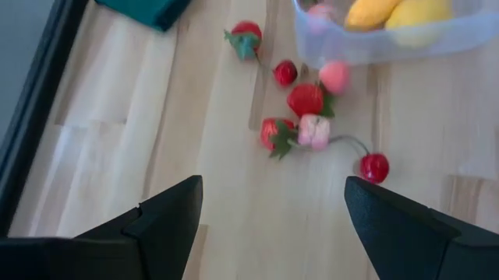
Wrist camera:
[request] Give the distance from the end effector fingertips to the cherry at <375, 166>. Report lengths in millimeters.
[reply] Roughly 134 mm
[request] How far should you strafe to line up with the peach-pink ball at <335, 71>, in millimeters?
[reply] Right by 64 mm
[request] As viewed from the wrist camera, by how much is the red strawberry at <306, 98> above or below the gripper's line, in millimeters?
[reply] Up by 16 mm
[request] For alignment with the red strawberry at <306, 98>, is a rightward move of the end effector required? Answer yes or no.
[reply] Yes
